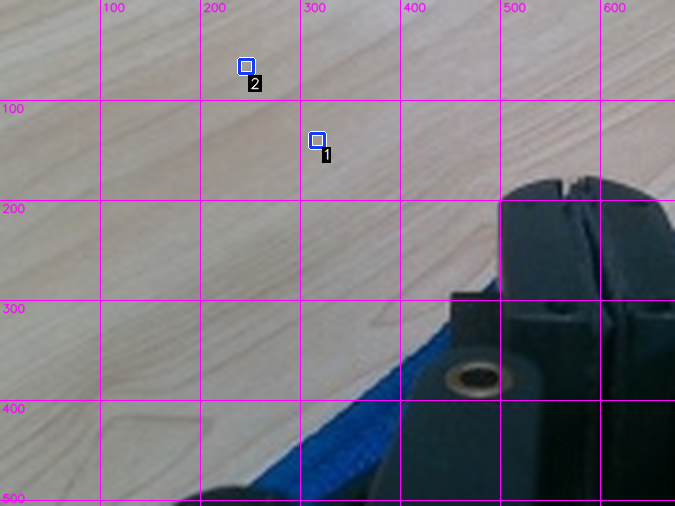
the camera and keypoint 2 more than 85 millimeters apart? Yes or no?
Yes.
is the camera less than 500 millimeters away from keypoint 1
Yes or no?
Yes.
